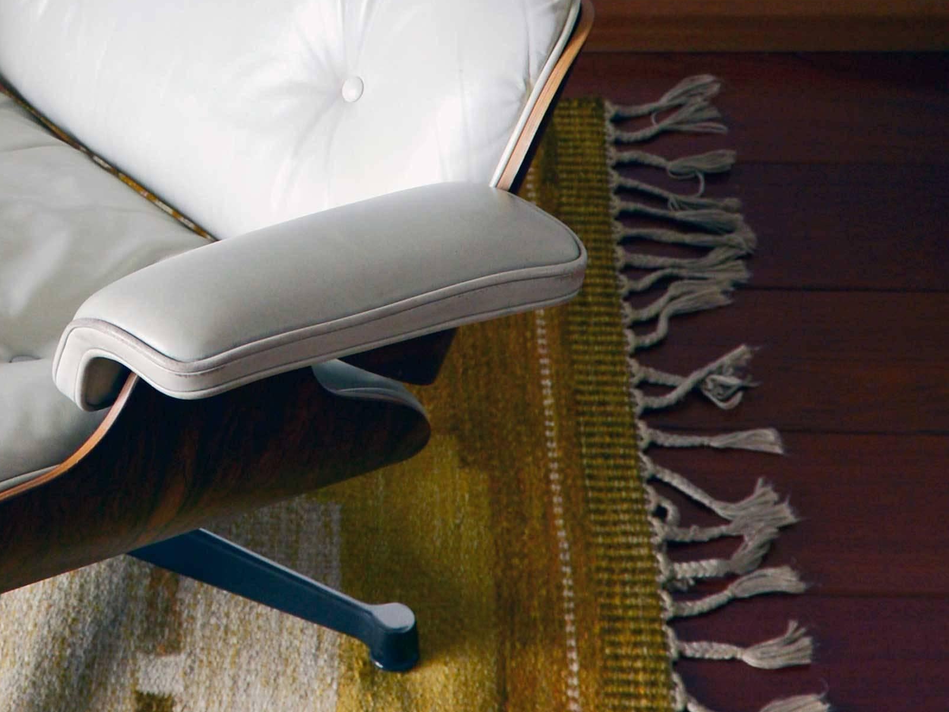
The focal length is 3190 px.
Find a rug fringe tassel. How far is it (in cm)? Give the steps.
Location: (756, 653)
Edge pixels: (675, 653), (812, 646)
Apparent size = sqrt((812 - 675)^2 + (653 - 646)^2) = 137 px
Actual size ≈ 9.8 cm
Depth = focal length * actual size / apparent size = 3190 * 9.8 / 137 = 228.2 cm
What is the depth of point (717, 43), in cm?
294.3
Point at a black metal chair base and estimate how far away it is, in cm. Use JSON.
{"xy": [170, 559], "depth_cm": 226.8}
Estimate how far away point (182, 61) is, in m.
2.29
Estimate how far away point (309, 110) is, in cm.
222.0
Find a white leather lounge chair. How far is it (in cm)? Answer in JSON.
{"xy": [141, 38], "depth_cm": 232.2}
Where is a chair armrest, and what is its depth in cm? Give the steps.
Location: (319, 290)
Edge pixels: (53, 358), (567, 232)
Apparent size = sqrt((567 - 53)^2 + (358 - 232)^2) = 529 px
Actual size ≈ 32.0 cm
Depth = focal length * actual size / apparent size = 3190 * 32.0 / 529 = 193.0 cm
